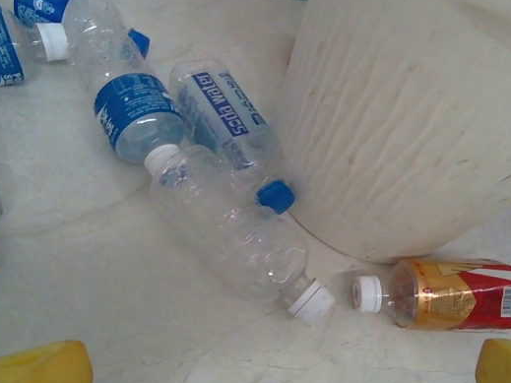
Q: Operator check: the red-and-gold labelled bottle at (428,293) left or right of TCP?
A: Right.
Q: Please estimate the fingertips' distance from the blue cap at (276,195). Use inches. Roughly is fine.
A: Around 9 inches.
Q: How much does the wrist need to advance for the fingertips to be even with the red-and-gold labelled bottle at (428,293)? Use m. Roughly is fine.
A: Around 0.18 metres.
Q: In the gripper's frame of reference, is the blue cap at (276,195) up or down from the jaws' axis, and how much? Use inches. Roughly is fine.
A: Down by 2 inches.
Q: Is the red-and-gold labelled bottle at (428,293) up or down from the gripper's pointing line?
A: Down.
